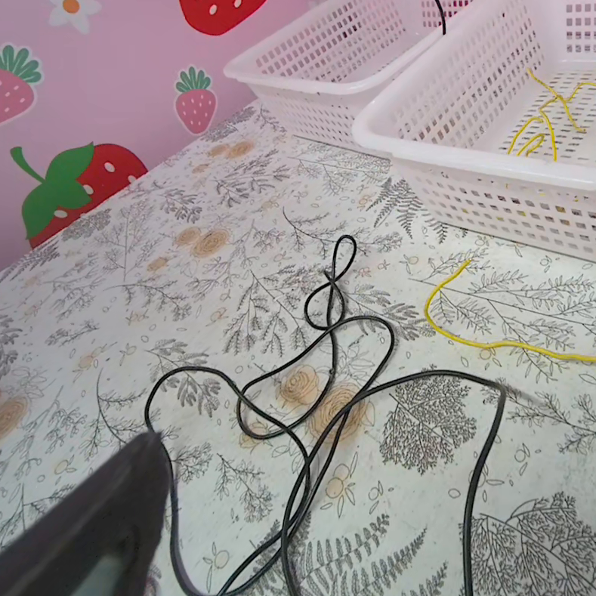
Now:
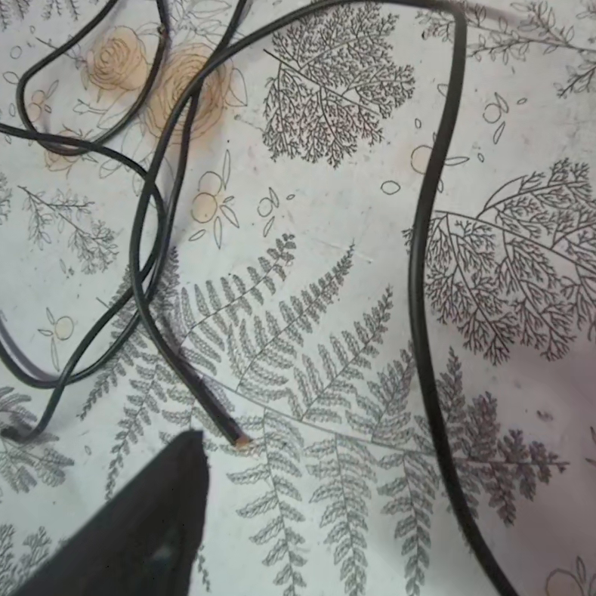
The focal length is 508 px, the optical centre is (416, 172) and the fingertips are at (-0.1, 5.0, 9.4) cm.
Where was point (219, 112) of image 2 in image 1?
[356, 427]
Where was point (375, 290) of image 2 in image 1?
[436, 563]
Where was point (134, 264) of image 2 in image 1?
[286, 516]
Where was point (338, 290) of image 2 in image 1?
[412, 559]
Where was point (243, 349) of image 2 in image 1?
[341, 594]
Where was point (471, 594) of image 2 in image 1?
out of view
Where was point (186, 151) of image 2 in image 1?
[334, 448]
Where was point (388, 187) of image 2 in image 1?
[453, 493]
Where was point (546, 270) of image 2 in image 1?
[546, 566]
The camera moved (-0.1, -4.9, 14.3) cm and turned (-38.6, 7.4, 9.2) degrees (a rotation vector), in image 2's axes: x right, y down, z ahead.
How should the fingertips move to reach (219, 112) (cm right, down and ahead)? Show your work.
In image 1: (356, 427)
Lens distortion: small, but non-square pixels can throw off triangulation
Depth by eye ≈ 18.8 cm
Right of the camera = (x - centre x) × depth / focal length = (219 - 416) × 18.8 / 508 = -7.3 cm
Down from the camera = (y - centre y) × depth / focal length = (112 - 172) × 18.8 / 508 = -2.2 cm
From the fingertips = (right, down, depth) - fingertips = (-7.3, -2.2, 18.8) - (-0.1, 5.0, 9.4) = (-7.2, -7.2, 9.4) cm
Would closing now pinch that exact spot? no
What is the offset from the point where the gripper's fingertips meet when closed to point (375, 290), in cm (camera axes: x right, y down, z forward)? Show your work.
In image 1: (436, 563)
Lens distortion: small, but non-square pixels can throw off triangulation
Depth by eye ≈ 15.7 cm
Right of the camera ≈ -1.3 cm
Down from the camera ≈ 3.4 cm
From the fingertips = (right, down, depth) - fingertips = (-1.3, 3.4, 15.7) - (-0.1, 5.0, 9.4) = (-1.2, -1.6, 6.3) cm
Would closing now pinch that exact spot? no
